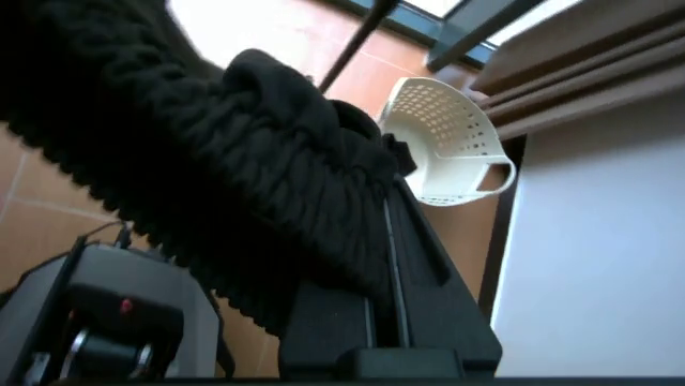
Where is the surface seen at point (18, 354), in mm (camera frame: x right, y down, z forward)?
(-710, 351, 759)

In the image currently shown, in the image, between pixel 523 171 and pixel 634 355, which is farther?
pixel 523 171

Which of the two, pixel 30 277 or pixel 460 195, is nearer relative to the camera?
pixel 30 277

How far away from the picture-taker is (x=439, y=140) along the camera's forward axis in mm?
1325

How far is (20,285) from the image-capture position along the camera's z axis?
795mm

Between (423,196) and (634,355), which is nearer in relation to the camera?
(634,355)

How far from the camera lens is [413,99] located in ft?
3.851

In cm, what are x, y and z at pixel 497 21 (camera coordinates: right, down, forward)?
(48.2, -53.1, 105.6)

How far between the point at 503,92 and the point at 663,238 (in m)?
0.674

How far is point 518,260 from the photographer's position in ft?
4.397

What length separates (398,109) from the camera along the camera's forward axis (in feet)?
4.166

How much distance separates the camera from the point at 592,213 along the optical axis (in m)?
1.099

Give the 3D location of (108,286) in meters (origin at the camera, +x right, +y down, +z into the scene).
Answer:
(-0.560, 0.221, 0.831)

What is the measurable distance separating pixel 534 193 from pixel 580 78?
489mm

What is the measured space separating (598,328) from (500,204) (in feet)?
2.040

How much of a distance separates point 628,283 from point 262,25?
1.384 meters

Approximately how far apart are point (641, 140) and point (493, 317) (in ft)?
2.603

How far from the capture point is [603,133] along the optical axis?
3.713 feet

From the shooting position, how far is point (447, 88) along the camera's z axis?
107.3 cm

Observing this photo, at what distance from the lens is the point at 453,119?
1.214 meters

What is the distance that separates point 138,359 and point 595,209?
139.2 cm
